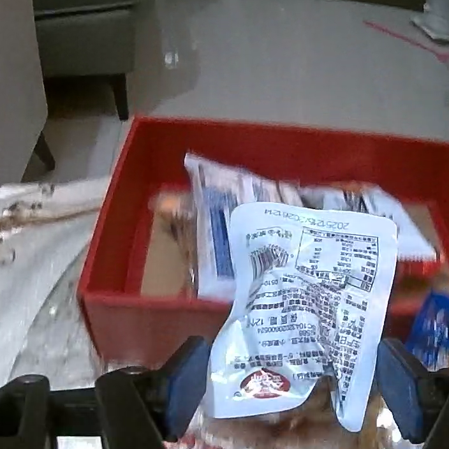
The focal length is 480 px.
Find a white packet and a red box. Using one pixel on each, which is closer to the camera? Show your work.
White packet: pixel (305, 319), depth ≈ 15.0 cm
Red box: pixel (131, 328), depth ≈ 23.8 cm
Depths: 15.0 < 23.8
Closer to the camera: white packet
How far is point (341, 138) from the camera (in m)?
0.371
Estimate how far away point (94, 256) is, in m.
0.239
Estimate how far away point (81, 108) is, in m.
0.911
